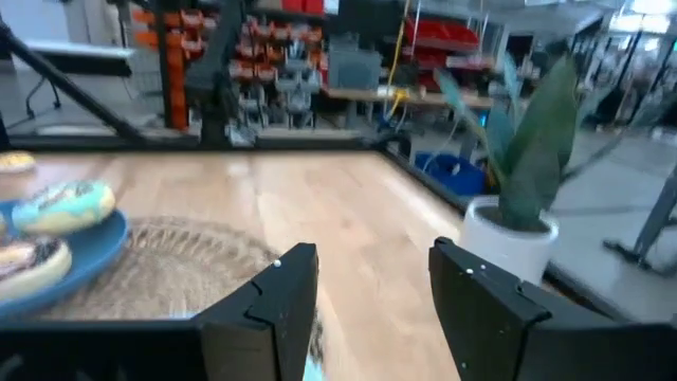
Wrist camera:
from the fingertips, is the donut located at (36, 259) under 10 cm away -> no
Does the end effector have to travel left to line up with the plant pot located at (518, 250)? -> no
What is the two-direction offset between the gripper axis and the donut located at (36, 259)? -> 26.5 cm left, then 9.5 cm down
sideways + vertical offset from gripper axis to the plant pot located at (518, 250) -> 16.7 cm right, then 11.9 cm down
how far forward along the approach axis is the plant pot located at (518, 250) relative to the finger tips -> 20.7 cm
